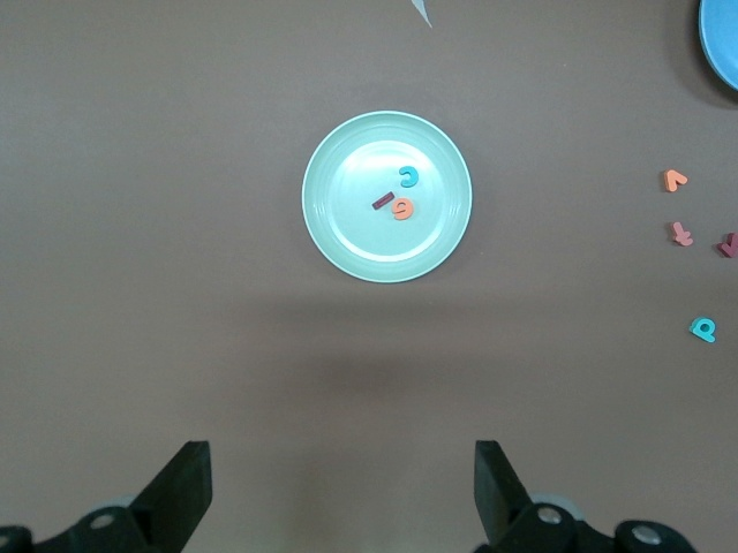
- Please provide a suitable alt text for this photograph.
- A view from above of a grey-brown tabletop with small colourful letter- or number-shaped pieces, some on a dish, and two dark gripper fingers at the bottom edge.
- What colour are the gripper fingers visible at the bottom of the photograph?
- The gripper fingers are black.
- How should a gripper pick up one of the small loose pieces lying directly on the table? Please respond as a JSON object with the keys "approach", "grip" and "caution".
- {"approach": "Descend slowly from directly above the piece.", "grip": "Close the fingers gently on opposite edges of the piece.", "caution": "Avoid pressing the fingertips hard into the table surface."}
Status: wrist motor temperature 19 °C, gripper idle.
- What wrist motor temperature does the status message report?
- 19 °C
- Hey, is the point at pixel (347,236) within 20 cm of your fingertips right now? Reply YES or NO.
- NO
